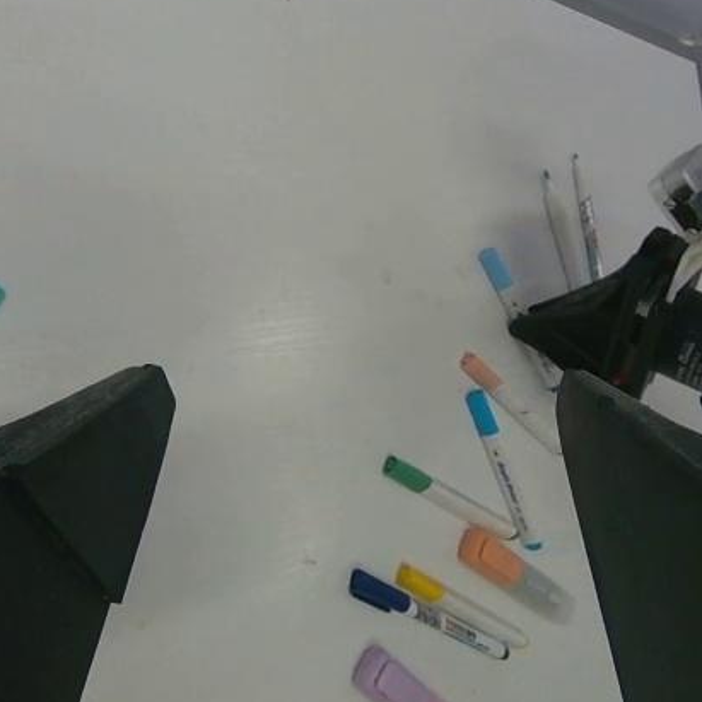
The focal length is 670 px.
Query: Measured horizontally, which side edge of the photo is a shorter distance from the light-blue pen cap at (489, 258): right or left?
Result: Right
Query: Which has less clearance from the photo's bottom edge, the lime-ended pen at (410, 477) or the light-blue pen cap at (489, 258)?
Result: The lime-ended pen
